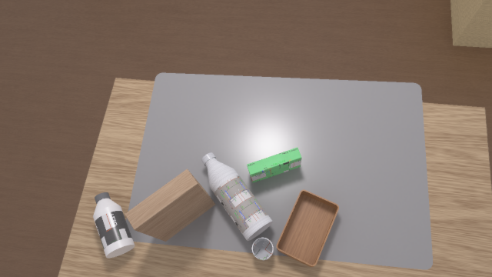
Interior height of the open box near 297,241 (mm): 32
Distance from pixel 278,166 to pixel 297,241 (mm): 156
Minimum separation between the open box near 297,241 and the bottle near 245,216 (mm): 25
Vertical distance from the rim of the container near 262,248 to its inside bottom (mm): 32
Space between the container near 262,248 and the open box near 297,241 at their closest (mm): 6
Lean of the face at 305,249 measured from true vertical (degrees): 90
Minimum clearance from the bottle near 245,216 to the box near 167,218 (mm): 11
